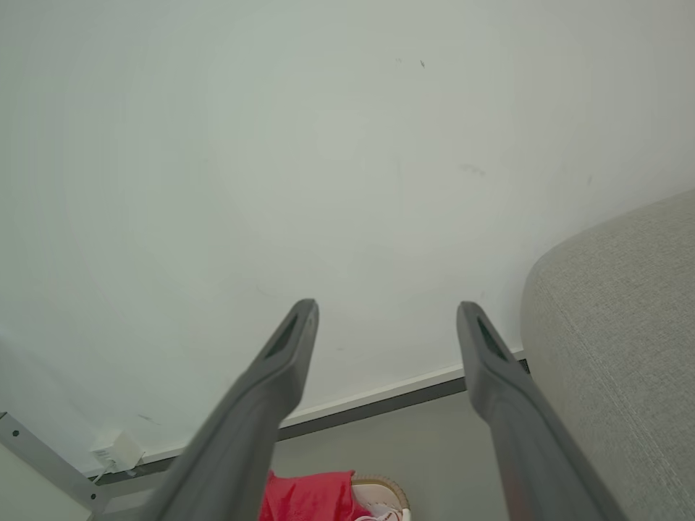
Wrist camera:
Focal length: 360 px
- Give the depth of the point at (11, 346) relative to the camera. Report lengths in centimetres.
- The point at (11, 346) sits about 85.1 centimetres away.
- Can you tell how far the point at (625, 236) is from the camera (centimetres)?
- 35.1 centimetres, roughly.
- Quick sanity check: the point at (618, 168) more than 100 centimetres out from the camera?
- Nope
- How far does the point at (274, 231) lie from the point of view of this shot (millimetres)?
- Around 628 millimetres.
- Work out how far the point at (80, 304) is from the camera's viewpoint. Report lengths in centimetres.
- Depth: 76.3 centimetres.
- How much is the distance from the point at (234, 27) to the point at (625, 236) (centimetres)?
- My estimate is 55.7 centimetres.
